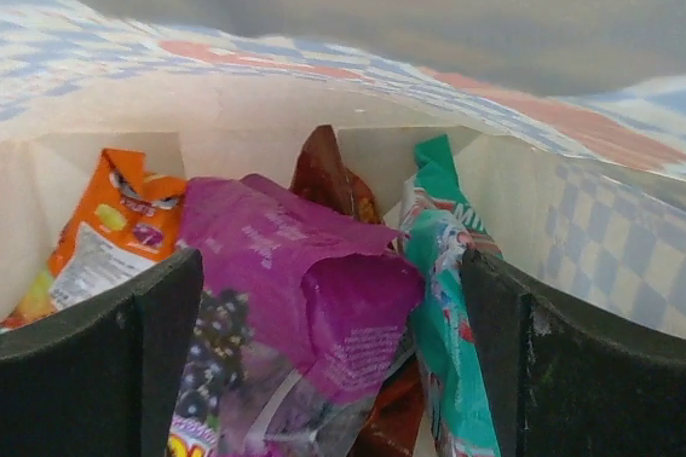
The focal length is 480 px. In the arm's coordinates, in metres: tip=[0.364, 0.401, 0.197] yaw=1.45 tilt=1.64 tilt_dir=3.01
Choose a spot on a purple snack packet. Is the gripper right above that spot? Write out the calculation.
Purple snack packet: pixel (309, 301)
Spot straight below the gripper: (340, 360)
Gap right in the picture ≈ -0.012 m
Gap up in the picture ≈ 0.018 m
Picture right, in the arm's axes = (cos(yaw), sin(yaw)) = (cos(1.45), sin(1.45)) = (0.121, 0.993)
Picture up, in the arm's axes = (-sin(yaw), cos(yaw)) = (-0.993, 0.121)
Move = gap right × picture right + gap up × picture up = -0.012 × (0.121, 0.993) + 0.018 × (-0.993, 0.121) = (-0.019, -0.010) m
Goal = tip + move = (0.364, 0.401) + (-0.019, -0.010) = (0.345, 0.391) m
Distance to move = √((-0.019)² + (-0.010)²) = 0.021 m
Lined up (within 0.02 m)? 0.021 ≥ 0.02, so no
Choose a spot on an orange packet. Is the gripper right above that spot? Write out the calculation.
Orange packet: pixel (121, 231)
Spot straight below the gripper: (340, 360)
Gap right in the picture ≈ -0.118 m
Gap up in the picture ≈ 0.076 m
Picture right, in the arm's axes = (cos(yaw), sin(yaw)) = (cos(1.45), sin(1.45)) = (0.121, 0.993)
Picture up, in the arm's axes = (-sin(yaw), cos(yaw)) = (-0.993, 0.121)
Move = gap right × picture right + gap up × picture up = -0.118 × (0.121, 0.993) + 0.076 × (-0.993, 0.121) = (-0.090, -0.108) m
Goal = tip + move = (0.364, 0.401) + (-0.090, -0.108) = (0.274, 0.293) m
Distance to move = √((-0.090)² + (-0.108)²) = 0.141 m
Lined up (within 0.02 m)? 0.141 ≥ 0.02, so no
